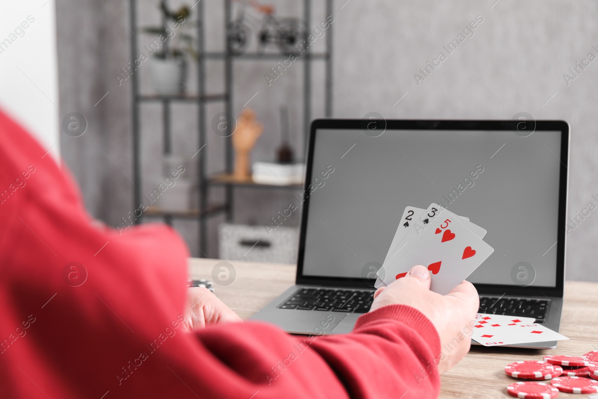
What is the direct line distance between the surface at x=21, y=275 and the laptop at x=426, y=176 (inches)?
20.6 inches

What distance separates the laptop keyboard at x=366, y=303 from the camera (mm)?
817 millimetres

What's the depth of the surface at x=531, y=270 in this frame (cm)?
84.5 centimetres

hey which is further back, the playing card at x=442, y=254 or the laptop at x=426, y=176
the laptop

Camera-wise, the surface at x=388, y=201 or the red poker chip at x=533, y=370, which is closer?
the red poker chip at x=533, y=370

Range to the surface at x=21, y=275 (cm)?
43.5 centimetres

